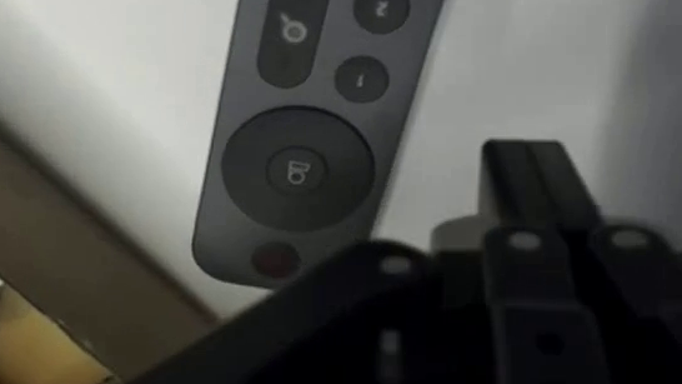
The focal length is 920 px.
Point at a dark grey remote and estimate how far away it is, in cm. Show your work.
Pixel: (346, 21)
Edges: (236, 13), (429, 52)
Span in the image = √((429 − 236)² + (52 − 13)²) = 197 px
True span ≈ 4.8 cm
Depth = focal length × true span ÷ span in the image = 920 × 4.8 ÷ 197 = 22.4 cm
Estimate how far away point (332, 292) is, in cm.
11.4
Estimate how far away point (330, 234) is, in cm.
25.2
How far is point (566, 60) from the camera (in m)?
0.233
